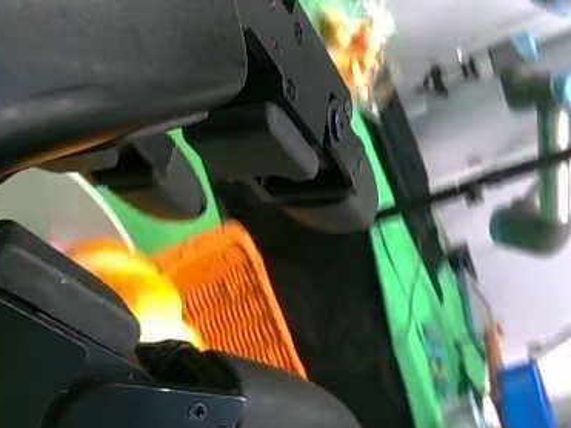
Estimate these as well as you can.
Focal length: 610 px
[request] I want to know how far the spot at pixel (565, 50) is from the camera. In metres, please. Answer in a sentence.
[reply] It's 1.62 m away.
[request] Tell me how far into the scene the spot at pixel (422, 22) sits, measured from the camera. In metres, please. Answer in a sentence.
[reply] The camera is 1.90 m from the spot at pixel (422, 22).
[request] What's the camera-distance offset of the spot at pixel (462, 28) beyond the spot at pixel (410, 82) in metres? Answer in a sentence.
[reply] Depth difference is 0.34 m.
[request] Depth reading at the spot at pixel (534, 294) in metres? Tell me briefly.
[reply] About 2.08 m from the camera.
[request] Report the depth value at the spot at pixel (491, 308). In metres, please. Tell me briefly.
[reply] Close to 2.09 m.
